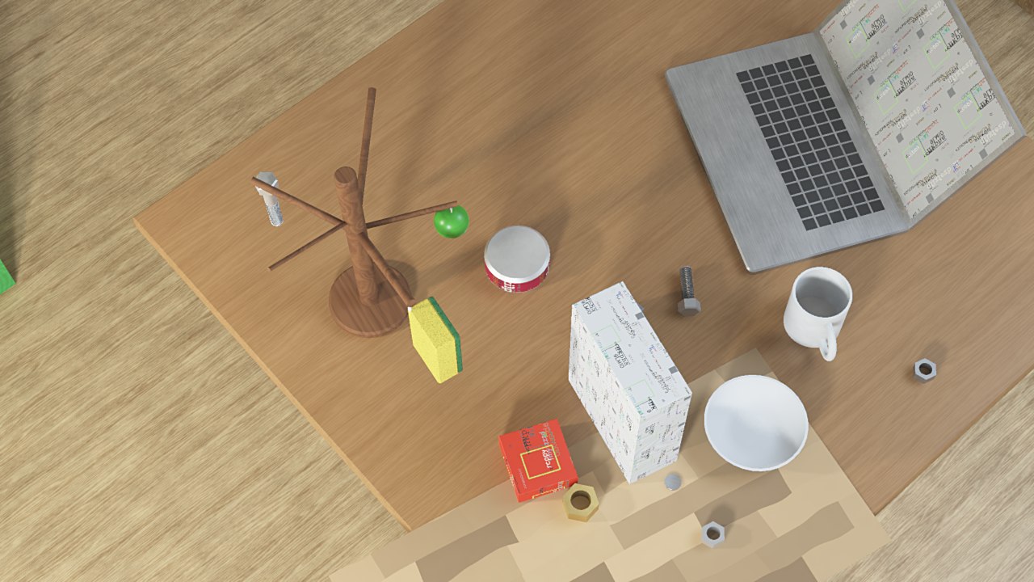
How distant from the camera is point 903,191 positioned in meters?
2.03

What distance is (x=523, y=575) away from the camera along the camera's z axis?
1820 millimetres

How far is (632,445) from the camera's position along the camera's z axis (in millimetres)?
1773

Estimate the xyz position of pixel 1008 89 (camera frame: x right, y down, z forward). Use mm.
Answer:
(966, -396, 3030)

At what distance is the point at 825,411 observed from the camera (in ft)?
6.28

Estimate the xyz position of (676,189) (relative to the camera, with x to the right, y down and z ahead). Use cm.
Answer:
(21.4, -13.6, 206.5)

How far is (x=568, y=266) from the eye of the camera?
2.01m

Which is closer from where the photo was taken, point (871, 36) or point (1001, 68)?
point (871, 36)

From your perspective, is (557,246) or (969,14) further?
(969,14)

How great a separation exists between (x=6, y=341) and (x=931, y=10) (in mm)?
1727

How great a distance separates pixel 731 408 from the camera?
1910 millimetres

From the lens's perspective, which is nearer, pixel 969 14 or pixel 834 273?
pixel 834 273

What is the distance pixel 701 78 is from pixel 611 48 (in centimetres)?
13.7

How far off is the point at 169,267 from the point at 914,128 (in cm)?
145.0

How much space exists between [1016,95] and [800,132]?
1.12 metres

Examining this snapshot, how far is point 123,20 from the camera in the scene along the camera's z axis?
10.257ft

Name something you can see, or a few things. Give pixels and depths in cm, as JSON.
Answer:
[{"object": "coin", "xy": [673, 482], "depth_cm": 187.0}, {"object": "nut", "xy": [926, 365], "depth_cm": 193.4}]

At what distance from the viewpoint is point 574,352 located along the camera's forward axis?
1.84 meters
